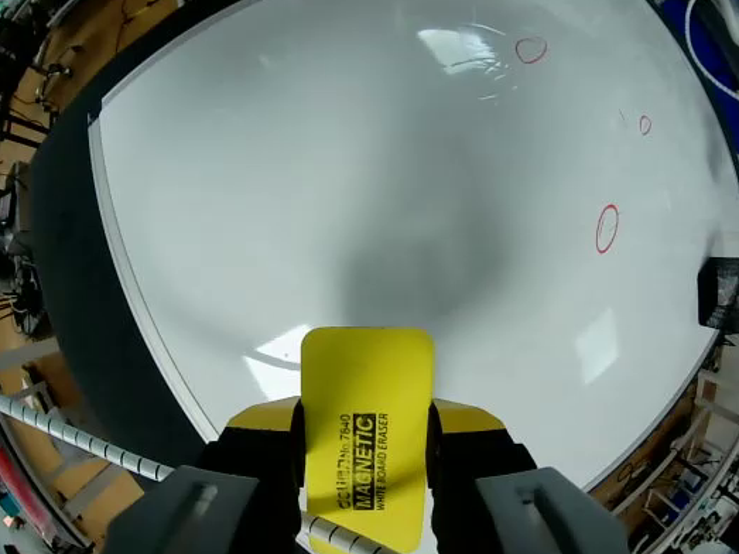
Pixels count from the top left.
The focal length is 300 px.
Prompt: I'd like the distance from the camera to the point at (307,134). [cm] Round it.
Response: 17

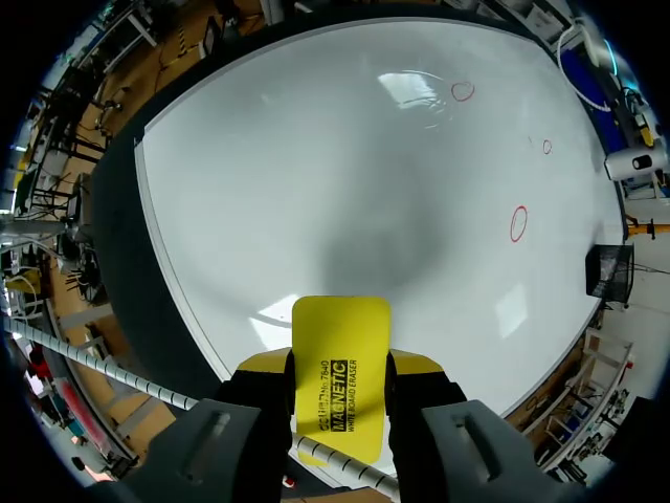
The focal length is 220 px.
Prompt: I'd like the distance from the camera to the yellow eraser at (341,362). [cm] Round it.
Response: 9

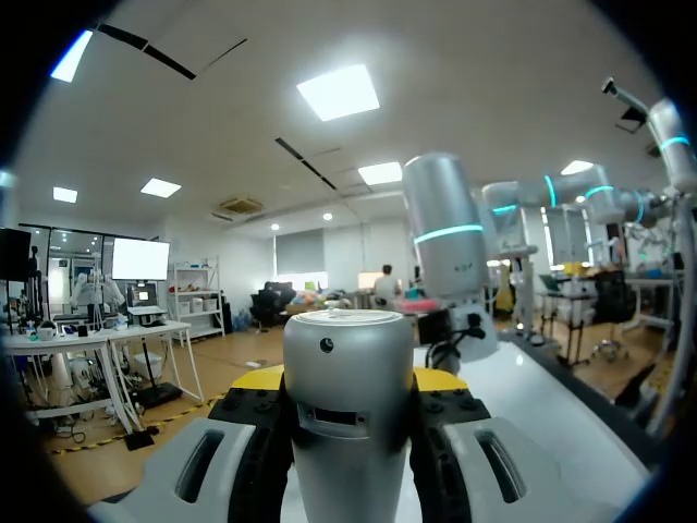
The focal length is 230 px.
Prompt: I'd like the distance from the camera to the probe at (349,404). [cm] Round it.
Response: 7

